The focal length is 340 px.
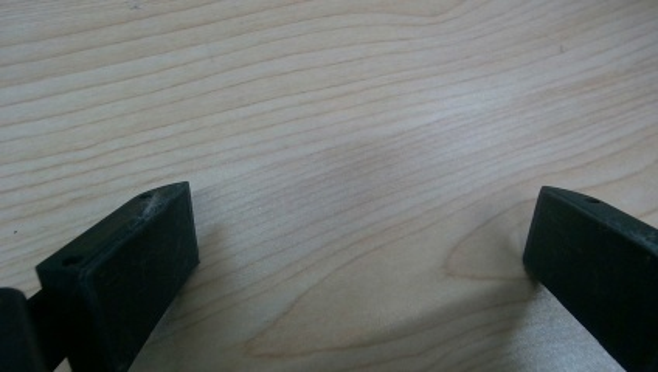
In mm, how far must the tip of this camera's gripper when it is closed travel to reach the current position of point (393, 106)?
39

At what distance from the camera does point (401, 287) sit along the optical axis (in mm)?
95

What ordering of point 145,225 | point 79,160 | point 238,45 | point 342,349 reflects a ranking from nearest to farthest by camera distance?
point 145,225 < point 342,349 < point 79,160 < point 238,45

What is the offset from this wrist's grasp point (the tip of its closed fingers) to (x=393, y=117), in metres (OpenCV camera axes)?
(0.013, -0.032, 0.005)

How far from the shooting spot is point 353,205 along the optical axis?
105 millimetres

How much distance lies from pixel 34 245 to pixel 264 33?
10.6cm

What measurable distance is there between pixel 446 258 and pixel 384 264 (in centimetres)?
1.8

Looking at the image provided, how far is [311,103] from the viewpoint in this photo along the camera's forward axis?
0.121 meters

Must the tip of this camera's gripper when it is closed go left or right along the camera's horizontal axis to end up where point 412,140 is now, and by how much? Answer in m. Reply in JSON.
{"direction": "right", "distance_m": 0.019}

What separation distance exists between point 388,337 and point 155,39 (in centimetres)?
13.7

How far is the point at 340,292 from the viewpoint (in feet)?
0.310

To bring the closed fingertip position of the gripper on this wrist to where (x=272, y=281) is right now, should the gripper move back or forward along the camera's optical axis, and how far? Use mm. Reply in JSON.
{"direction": "back", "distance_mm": 18}

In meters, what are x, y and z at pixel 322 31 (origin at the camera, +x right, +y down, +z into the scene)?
(-0.003, -0.062, 0.135)

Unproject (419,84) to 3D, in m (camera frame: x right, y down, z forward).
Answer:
(0.033, -0.038, 0.124)

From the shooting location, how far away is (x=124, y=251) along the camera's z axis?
0.206ft

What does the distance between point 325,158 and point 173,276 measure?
0.187 ft

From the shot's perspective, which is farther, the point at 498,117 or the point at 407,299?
the point at 498,117

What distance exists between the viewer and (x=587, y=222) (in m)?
0.066

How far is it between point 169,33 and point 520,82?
0.137 metres

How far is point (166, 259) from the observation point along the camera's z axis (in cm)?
7.5

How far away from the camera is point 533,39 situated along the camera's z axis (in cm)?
13.4

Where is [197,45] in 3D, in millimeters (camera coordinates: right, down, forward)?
(-51, -55, 131)

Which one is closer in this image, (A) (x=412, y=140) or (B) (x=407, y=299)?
(B) (x=407, y=299)

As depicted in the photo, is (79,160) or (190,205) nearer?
(190,205)

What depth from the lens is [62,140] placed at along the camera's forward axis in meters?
0.114

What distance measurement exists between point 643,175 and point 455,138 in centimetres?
6.1

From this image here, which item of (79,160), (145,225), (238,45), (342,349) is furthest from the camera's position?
(238,45)
